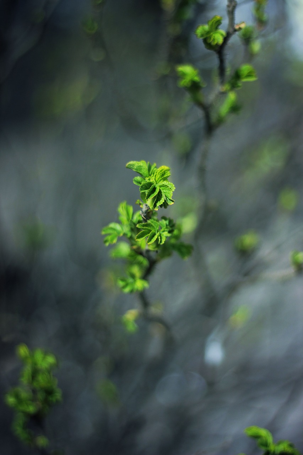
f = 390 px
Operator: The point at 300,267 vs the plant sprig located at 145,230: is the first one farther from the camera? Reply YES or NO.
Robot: YES
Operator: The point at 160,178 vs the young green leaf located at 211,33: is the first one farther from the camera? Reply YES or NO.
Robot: NO
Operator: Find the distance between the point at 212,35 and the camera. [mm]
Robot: Approximately 190 millimeters.
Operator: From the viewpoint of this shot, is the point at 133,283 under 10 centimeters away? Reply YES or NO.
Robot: NO
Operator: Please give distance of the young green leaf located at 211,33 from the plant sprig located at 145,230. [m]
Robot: The distance is about 0.103 meters.
